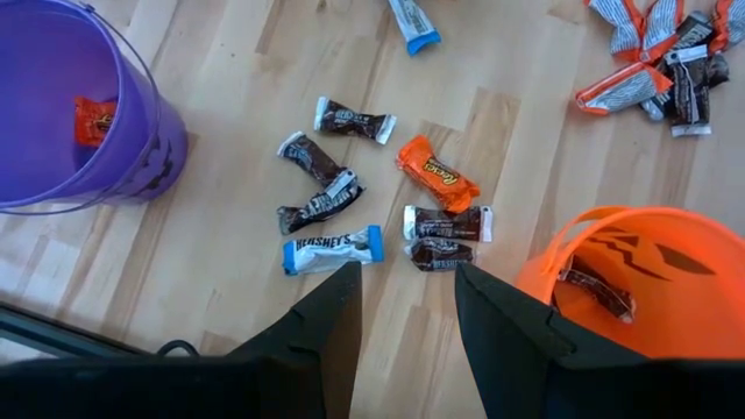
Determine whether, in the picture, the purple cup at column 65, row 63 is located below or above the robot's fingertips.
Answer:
The purple cup at column 65, row 63 appears above the robot's fingertips in the picture.
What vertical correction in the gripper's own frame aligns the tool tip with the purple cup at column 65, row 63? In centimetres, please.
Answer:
The gripper should go 7 cm up.
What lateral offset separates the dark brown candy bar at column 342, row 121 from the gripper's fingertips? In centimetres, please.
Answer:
4 cm to the left, roughly.
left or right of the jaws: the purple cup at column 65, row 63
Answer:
I'm going with left.
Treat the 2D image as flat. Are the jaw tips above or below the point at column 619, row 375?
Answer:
The jaw tips appear above the point at column 619, row 375 in the 2D image.
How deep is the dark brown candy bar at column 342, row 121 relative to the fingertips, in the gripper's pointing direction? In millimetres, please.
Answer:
256 mm forward.
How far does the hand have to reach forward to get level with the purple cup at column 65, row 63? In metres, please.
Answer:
Looks like 0.24 m.
